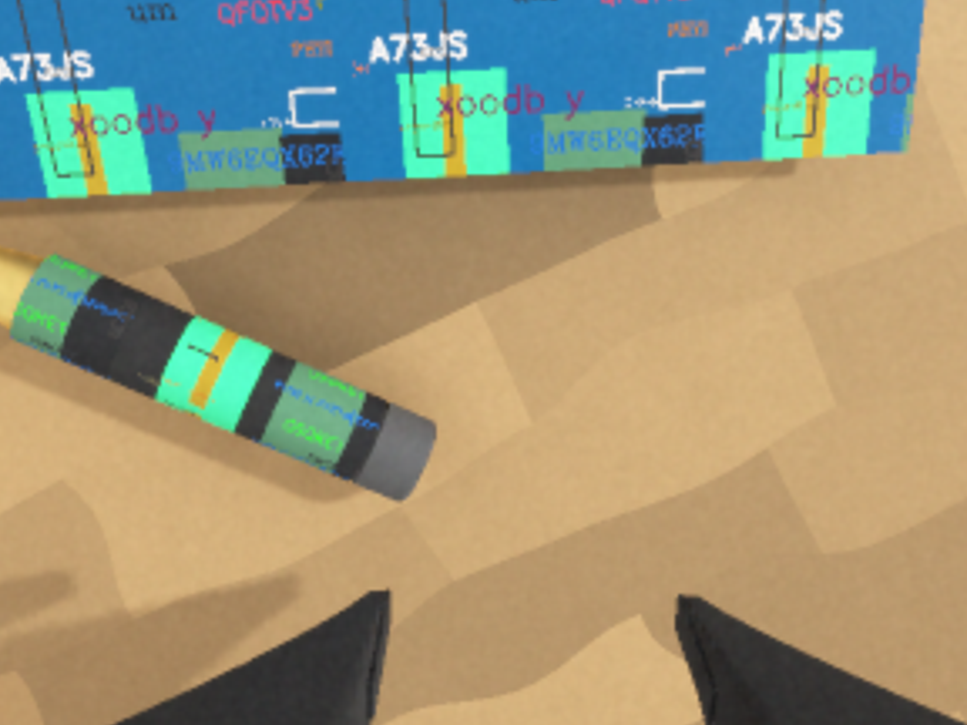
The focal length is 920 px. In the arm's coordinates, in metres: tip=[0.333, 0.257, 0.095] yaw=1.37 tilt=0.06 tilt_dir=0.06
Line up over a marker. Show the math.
Marker: at (169, 354)
Spot straight below the gripper: (517, 451)
Offset right in the image ≈ -0.069 m
Offset up in the image ≈ 0.029 m
Image right, in the arm's axes = (cos(yaw), sin(yaw)) = (cos(1.37), sin(1.37)) = (0.199, 0.980)
Image up, in the arm's axes = (-sin(yaw), cos(yaw)) = (-0.980, 0.199)
Move = offset right · image right + offset up · image up = -0.069 · (0.199, 0.980) + 0.029 · (-0.980, 0.199) = (-0.042, -0.062) m
Goal = tip + move = (0.333, 0.257) + (-0.042, -0.062) = (0.291, 0.195) m
Distance to move = √((-0.042)² + (-0.062)²) = 0.075 m
Lined up already (within 0.02 m)? 0.075 ≥ 0.02, so no
